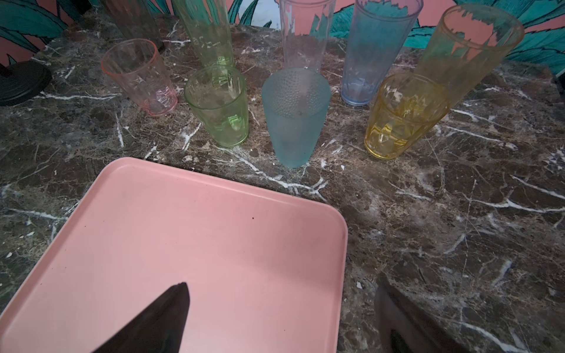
Q1. Is the left half of the image free of the part of the tray @ (161, 226)? Return JSON.
A1. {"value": "no"}

Q2. To approach the tall amber tumbler @ (477, 33) from its side facing away from the gripper, should you come in from the left or right, in the camera's view? Return JSON.
A2. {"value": "right"}

Q3. If the left and right halves of the photo were swapped, would the tall amber tumbler @ (477, 33) end up in the right half? Return JSON.
A3. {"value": "no"}

